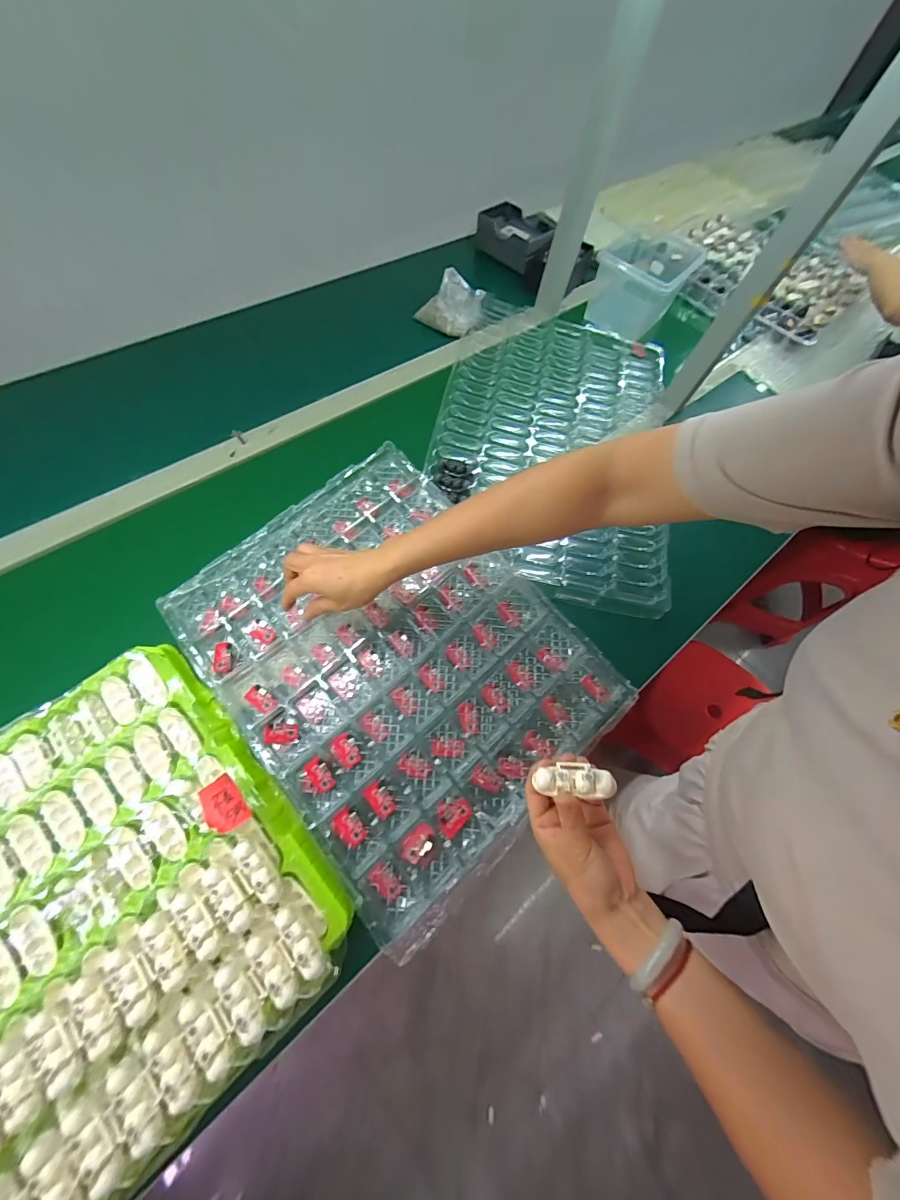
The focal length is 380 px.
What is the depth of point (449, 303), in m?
0.711
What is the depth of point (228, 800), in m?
0.368
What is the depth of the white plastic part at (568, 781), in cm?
31.3
